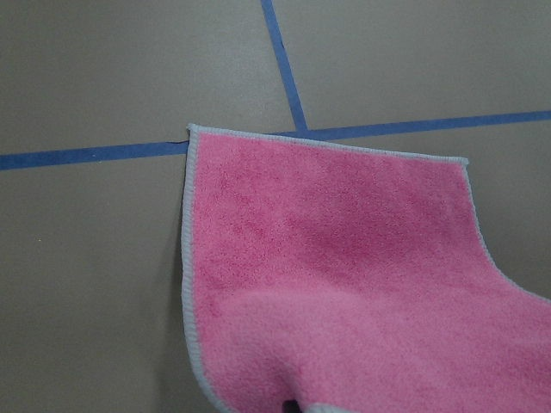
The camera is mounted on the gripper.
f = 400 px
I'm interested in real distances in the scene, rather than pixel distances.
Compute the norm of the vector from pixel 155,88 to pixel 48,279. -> 5.9 inches.
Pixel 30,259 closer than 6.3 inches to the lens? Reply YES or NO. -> NO.
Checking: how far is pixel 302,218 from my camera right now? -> 11.3 inches.
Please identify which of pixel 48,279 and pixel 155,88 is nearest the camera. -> Pixel 48,279.
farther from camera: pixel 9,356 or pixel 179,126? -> Pixel 179,126.
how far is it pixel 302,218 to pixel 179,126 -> 4.4 inches.
